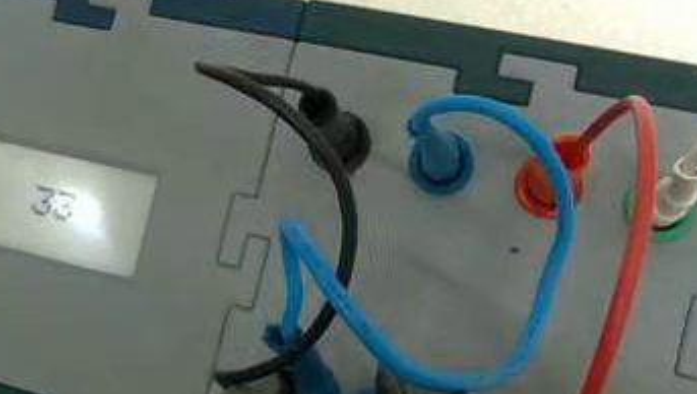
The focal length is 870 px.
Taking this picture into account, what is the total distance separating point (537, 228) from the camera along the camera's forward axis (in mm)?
190

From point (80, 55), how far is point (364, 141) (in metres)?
0.075

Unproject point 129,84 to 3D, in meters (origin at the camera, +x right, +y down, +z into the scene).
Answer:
(-0.054, -0.027, 0.208)

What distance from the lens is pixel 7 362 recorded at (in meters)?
0.202

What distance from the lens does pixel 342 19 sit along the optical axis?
20.3 centimetres

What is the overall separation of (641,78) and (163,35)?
0.109m

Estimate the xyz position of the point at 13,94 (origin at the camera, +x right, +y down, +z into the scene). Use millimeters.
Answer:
(-84, -26, 212)

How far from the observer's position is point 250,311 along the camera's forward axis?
196mm

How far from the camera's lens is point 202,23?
20.9 cm

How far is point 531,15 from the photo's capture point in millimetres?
289

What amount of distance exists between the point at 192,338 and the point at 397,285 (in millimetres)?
49

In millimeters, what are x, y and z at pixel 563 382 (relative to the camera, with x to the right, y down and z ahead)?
(45, 39, 184)

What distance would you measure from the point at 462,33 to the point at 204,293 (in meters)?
0.083

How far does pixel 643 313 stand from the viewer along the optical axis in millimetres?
184

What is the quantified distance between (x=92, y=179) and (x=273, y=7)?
6.0cm

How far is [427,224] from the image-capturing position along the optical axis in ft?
0.633

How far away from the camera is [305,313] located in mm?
189

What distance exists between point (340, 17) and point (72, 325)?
97 millimetres
